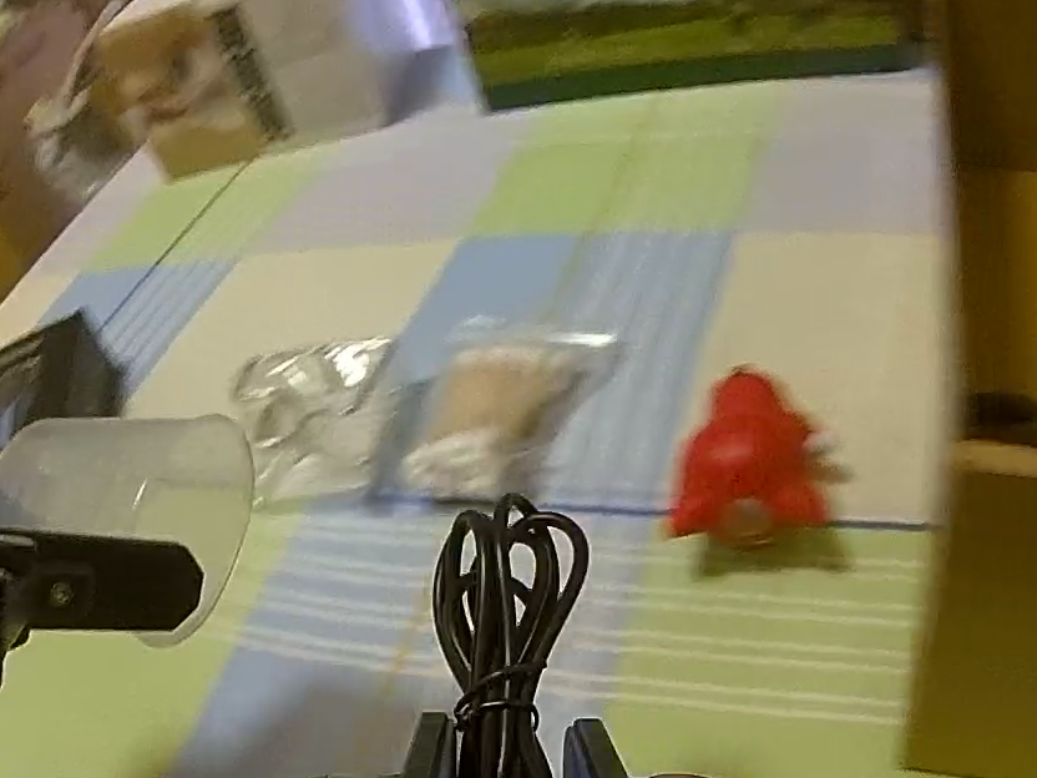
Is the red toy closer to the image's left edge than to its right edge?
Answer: No
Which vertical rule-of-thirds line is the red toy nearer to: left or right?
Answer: Right
